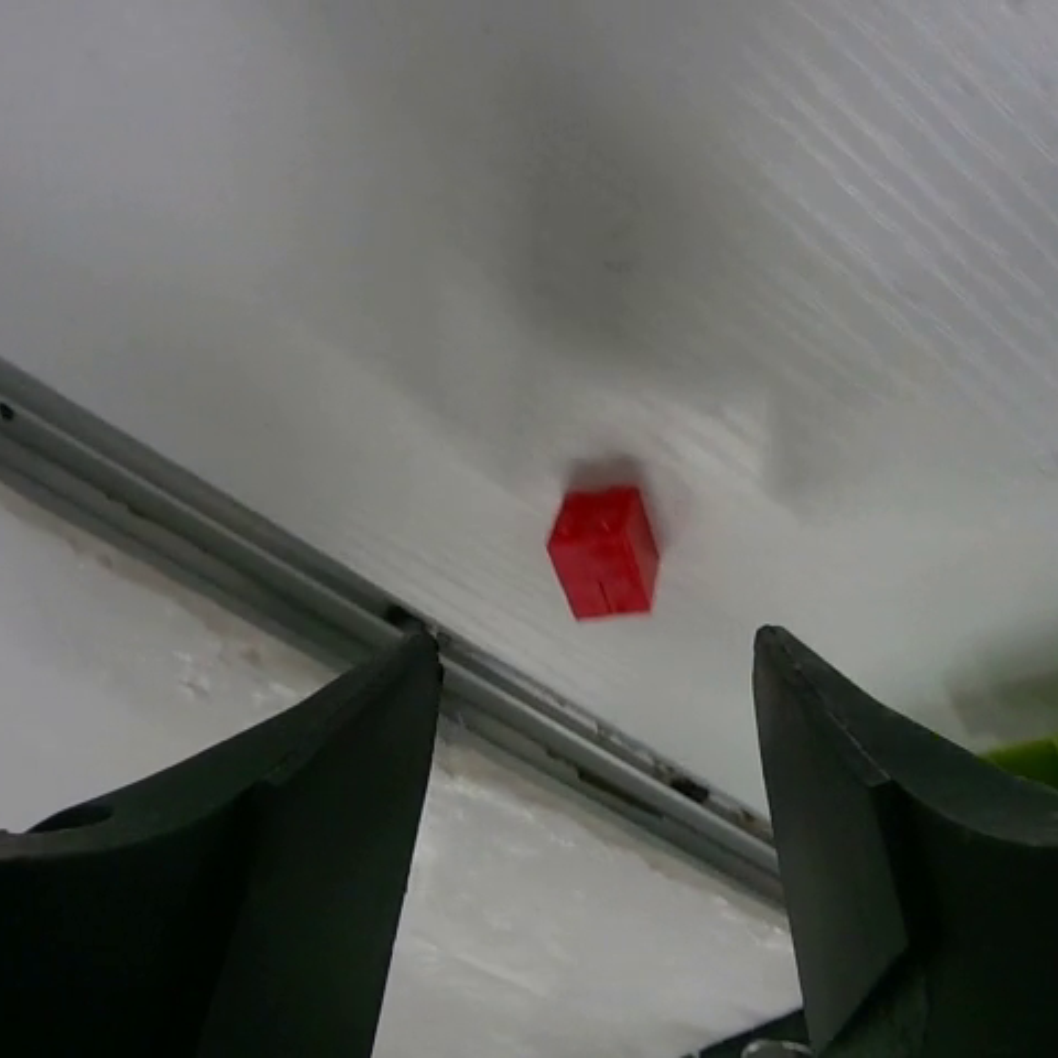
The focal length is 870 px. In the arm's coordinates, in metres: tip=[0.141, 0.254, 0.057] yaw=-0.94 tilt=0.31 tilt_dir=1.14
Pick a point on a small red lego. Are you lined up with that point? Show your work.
Small red lego: at (605, 554)
Where the gripper would land: (614, 578)
Error right in the picture ≈ -0.001 m
Error up in the picture ≈ 0.005 m
Picture right, in the arm's axes = (cos(yaw), sin(yaw)) = (cos(-0.94), sin(-0.94)) = (0.590, -0.808)
Picture up, in the arm's axes = (-sin(yaw), cos(yaw)) = (0.808, 0.590)
Move = error right × picture right + error up × picture up = -0.001 × (0.590, -0.808) + 0.005 × (0.808, 0.590) = (0.003, 0.004) m
Goal = tip + move = (0.141, 0.254) + (0.003, 0.004) = (0.144, 0.258) m
Distance to move = √(0.003² + 0.004²) = 0.005 m
Lined up (within 0.02 m)? 0.005 < 0.02, so yes
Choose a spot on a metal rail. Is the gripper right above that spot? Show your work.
Metal rail: at (139, 472)
Where the gripper would land: (614, 578)
Error right in the picture ≈ -0.108 m
Error up in the picture ≈ 0.005 m
Picture right, in the arm's axes = (cos(yaw), sin(yaw)) = (cos(-0.94), sin(-0.94)) = (0.590, -0.808)
Picture up, in the arm's axes = (-sin(yaw), cos(yaw)) = (0.808, 0.590)
Move = error right × picture right + error up × picture up = -0.108 × (0.590, -0.808) + 0.005 × (0.808, 0.590) = (-0.060, 0.090) m
Goal = tip + move = (0.141, 0.254) + (-0.060, 0.090) = (0.081, 0.344) m
Distance to move = √((-0.060)² + 0.090²) = 0.108 m
Lined up (within 0.02 m)? 0.108 ≥ 0.02, so no
